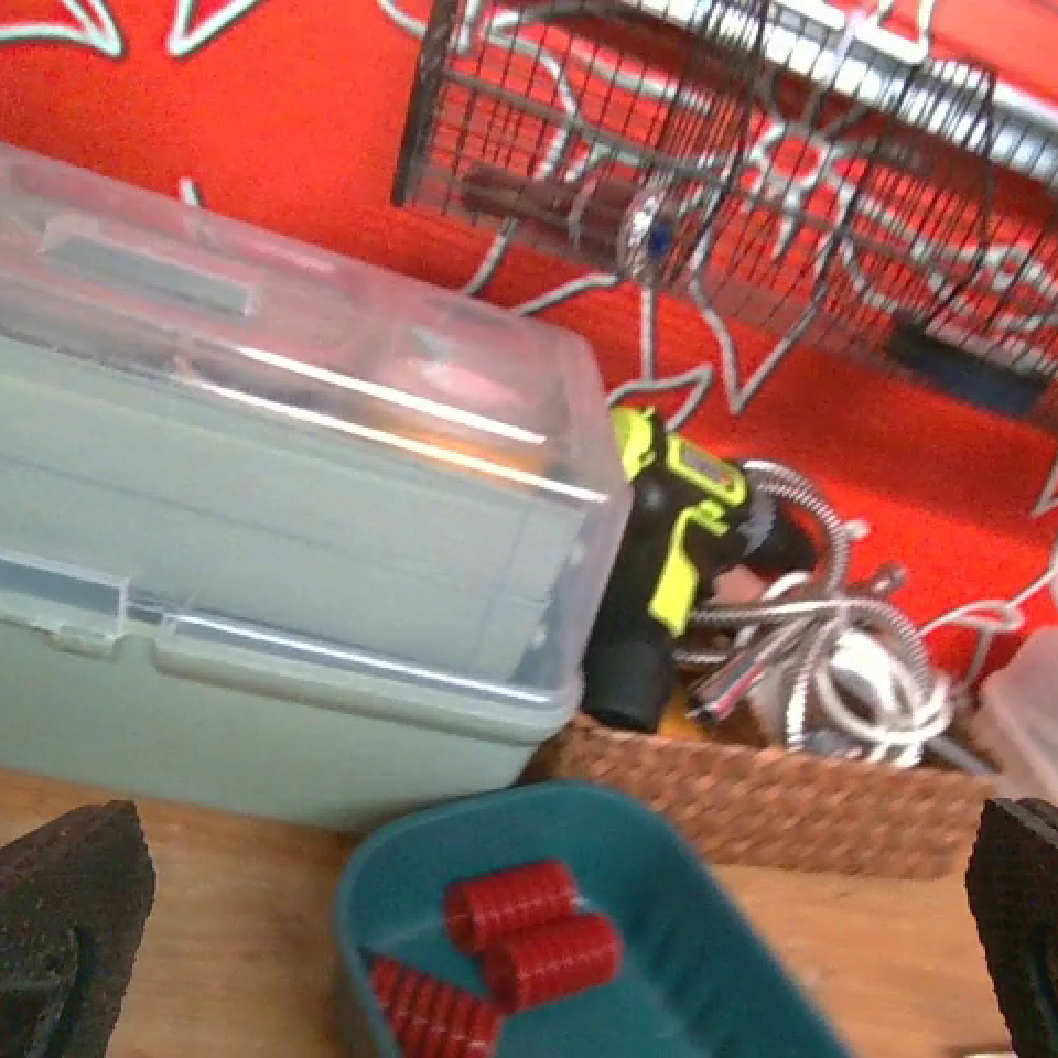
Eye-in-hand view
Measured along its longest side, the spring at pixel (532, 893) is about 6 centimeters.
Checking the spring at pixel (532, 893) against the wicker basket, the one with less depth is the spring.
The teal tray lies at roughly 35 centimeters from the camera.
